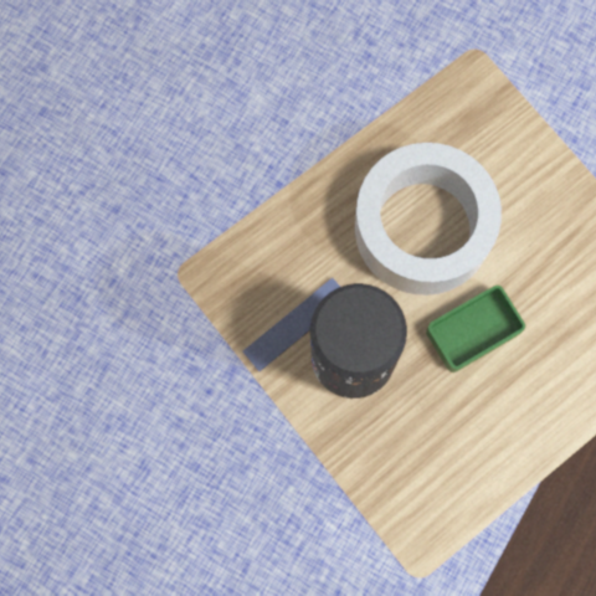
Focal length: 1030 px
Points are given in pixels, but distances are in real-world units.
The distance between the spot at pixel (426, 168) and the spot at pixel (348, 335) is 18 centimetres.
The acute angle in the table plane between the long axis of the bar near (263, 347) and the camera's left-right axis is 40°.
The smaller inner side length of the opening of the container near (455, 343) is 4 centimetres.
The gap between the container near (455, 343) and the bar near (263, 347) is 7 centimetres.
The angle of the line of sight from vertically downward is 12°.
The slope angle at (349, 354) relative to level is 0°.
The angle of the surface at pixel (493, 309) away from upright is 90°.
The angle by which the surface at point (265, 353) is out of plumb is 90°.
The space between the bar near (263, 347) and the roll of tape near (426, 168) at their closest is 3 centimetres.
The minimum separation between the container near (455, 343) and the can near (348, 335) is 3 centimetres.
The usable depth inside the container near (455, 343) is 2 centimetres.
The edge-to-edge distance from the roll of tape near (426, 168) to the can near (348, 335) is 3 centimetres.
